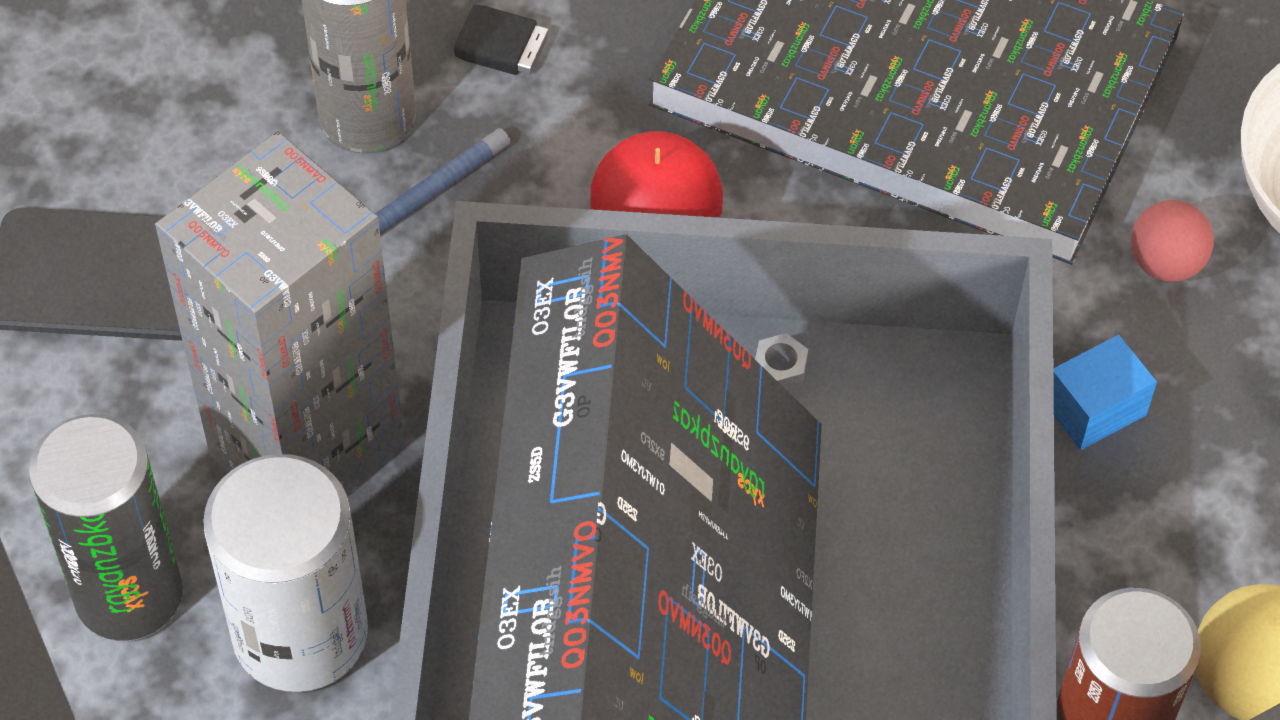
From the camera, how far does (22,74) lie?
155.7 centimetres

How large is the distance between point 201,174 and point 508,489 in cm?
39.3

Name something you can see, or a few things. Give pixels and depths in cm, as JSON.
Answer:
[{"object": "pen", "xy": [442, 179], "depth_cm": 150.9}, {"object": "plug", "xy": [500, 40], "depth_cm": 155.7}]

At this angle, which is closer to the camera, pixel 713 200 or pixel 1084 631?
pixel 1084 631

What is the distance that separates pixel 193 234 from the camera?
49.25 inches

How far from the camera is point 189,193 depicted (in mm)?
1515

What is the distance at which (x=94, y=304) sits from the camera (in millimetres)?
1467

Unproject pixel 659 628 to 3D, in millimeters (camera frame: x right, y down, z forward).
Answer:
(8, 115, 1206)

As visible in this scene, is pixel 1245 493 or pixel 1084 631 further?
pixel 1245 493

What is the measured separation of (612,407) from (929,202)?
364 millimetres

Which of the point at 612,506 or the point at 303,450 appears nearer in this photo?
the point at 612,506

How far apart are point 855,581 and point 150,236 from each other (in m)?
0.42

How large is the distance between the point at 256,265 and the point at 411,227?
0.880 feet

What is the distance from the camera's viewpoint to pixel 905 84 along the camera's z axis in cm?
153.0

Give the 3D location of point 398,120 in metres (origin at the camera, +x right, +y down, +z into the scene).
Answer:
(-0.129, -0.128, 1.514)

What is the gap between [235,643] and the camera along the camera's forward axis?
134.3 centimetres

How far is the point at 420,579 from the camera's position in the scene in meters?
1.31

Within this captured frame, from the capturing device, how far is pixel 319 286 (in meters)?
1.26
